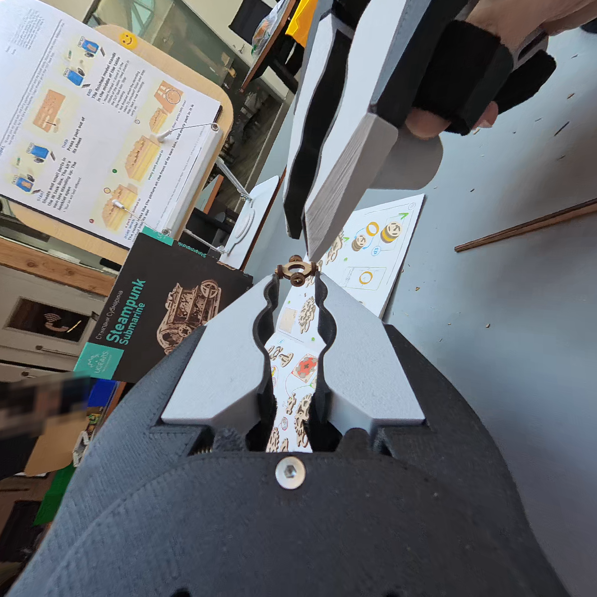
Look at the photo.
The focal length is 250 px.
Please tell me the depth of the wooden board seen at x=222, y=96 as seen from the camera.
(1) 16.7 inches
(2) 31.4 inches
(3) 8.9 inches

(1) 16.7 inches

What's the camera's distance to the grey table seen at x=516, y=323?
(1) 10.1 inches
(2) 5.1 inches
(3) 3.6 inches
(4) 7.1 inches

(2) 5.1 inches

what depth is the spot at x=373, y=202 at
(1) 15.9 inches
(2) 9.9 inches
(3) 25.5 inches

(2) 9.9 inches

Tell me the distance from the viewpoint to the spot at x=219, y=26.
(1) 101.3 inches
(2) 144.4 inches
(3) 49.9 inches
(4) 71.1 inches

(2) 144.4 inches

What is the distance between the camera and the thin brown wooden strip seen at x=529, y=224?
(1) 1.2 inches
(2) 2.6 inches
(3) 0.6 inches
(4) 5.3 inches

(4) 5.3 inches

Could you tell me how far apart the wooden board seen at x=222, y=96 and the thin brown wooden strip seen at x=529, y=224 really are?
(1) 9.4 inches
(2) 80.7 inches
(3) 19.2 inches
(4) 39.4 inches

(3) 19.2 inches

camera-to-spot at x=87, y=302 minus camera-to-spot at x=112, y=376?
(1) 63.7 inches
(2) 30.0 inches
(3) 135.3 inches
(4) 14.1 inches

(3) 135.3 inches

